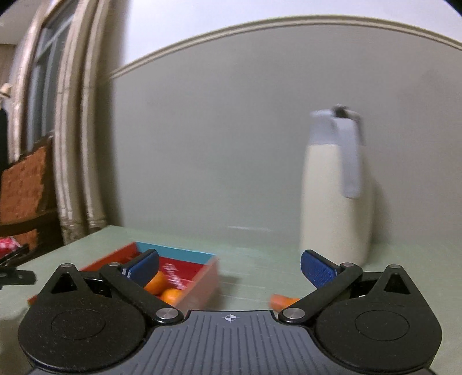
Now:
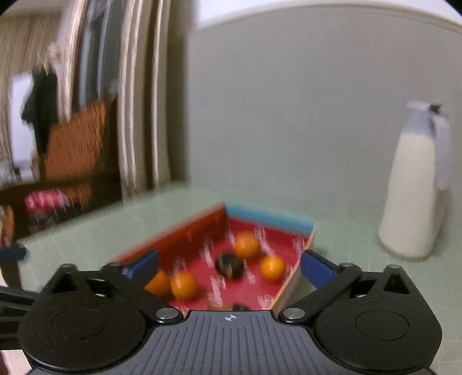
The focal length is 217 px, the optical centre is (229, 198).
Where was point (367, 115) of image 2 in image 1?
[281, 134]
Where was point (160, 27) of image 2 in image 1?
[90, 69]
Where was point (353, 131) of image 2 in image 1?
[268, 153]
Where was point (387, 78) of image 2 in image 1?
[301, 92]
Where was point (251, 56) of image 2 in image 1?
[168, 91]
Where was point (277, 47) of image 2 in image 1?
[191, 79]
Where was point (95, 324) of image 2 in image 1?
on the gripper
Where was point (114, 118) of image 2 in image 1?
[53, 162]
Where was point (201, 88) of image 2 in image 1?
[126, 128]
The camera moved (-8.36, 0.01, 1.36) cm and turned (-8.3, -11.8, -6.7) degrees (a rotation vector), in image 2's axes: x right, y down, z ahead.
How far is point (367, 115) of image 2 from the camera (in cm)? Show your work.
Match in image 1: (281, 134)
Lens distortion: too large to triangulate
Depth by eye ~ 38.5 cm
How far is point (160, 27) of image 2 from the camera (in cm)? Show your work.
Match in image 1: (90, 69)
Lens distortion: too large to triangulate
Depth by eye ~ 53.1 cm
